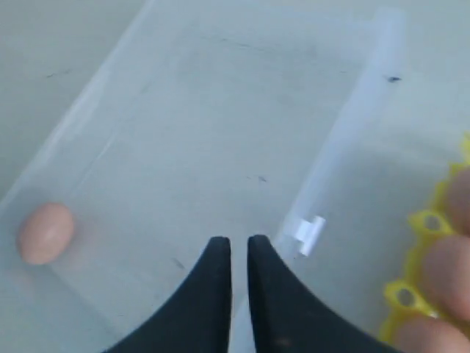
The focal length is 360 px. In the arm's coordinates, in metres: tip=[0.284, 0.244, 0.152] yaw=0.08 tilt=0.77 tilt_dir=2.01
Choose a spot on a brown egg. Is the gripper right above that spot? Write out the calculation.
Brown egg: pixel (46, 233)
Spot straight below the gripper: (304, 283)
Gap right in the picture ≈ -0.206 m
Gap up in the picture ≈ 0.038 m
Picture right, in the arm's axes = (cos(yaw), sin(yaw)) = (cos(0.08), sin(0.08)) = (0.997, 0.080)
Picture up, in the arm's axes = (-sin(yaw), cos(yaw)) = (-0.080, 0.997)
Move = gap right × picture right + gap up × picture up = -0.206 × (0.997, 0.080) + 0.038 × (-0.080, 0.997) = (-0.208, 0.021) m
Target = tip + move = (0.284, 0.244) + (-0.208, 0.021) = (0.076, 0.265) m
Distance to move = √((-0.208)² + 0.021²) = 0.209 m
Lined up (within 0.02 m)? 0.209 ≥ 0.02, so no
